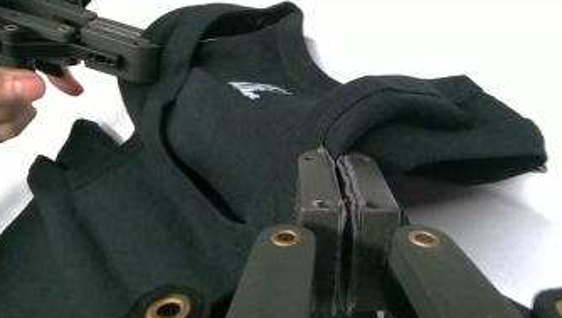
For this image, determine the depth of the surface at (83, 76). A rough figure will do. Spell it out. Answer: Thirty-seven centimetres.
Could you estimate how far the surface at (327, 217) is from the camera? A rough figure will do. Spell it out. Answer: Eight centimetres.
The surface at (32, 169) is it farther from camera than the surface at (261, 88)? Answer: Yes.
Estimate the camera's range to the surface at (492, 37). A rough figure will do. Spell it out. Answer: Eighteen centimetres.
